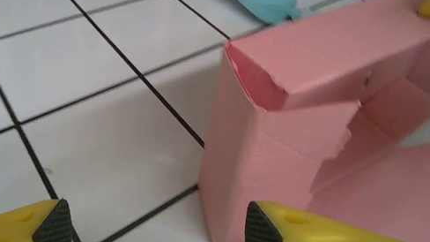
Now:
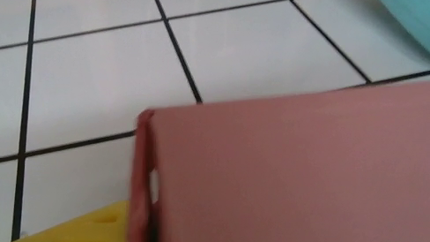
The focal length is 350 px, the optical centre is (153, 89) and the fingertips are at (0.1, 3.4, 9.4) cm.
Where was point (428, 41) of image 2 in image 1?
[256, 11]
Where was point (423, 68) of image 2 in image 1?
[255, 27]
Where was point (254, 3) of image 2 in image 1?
out of view
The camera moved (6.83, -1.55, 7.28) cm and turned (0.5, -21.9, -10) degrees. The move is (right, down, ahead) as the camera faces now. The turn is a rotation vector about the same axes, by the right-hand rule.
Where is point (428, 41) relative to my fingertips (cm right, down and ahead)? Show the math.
In image 1: (256, 11)
Lens distortion: small, but the point shifts too little to triangulate reliably
Depth by eye ~ 21.1 cm
Right of the camera ~ 16.8 cm
Down from the camera ~ -2.9 cm
Offset = (right, down, depth) - fingertips = (16.8, -2.9, 21.1) - (0.1, 3.4, 9.4) = (16.7, -6.3, 11.7) cm
Would the fingertips close on that exact spot? no
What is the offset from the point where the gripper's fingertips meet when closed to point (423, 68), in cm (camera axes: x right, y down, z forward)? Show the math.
In image 1: (255, 27)
Lens distortion: small, but the point shifts too little to triangulate reliably
Depth by eye ~ 20.6 cm
Right of the camera ~ 16.1 cm
Down from the camera ~ -1.3 cm
Offset = (right, down, depth) - fingertips = (16.1, -1.3, 20.6) - (0.1, 3.4, 9.4) = (16.0, -4.7, 11.2) cm
Would the fingertips close on that exact spot? no
